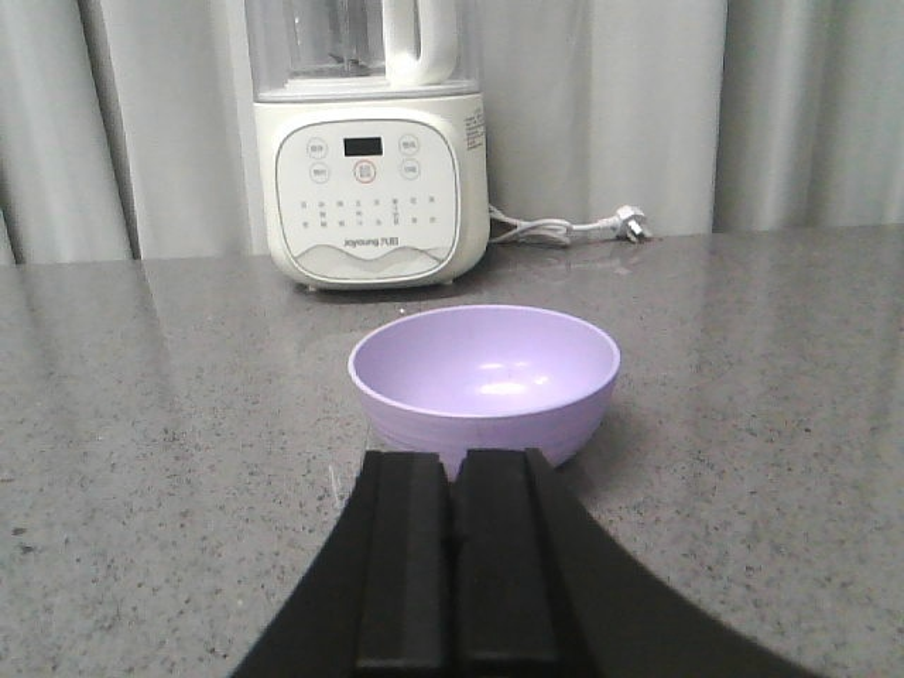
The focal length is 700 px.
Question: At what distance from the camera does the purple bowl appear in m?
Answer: 0.394 metres

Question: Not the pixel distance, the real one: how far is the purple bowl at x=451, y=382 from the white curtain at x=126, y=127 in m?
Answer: 0.524 metres

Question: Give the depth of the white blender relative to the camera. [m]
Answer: 0.546 metres

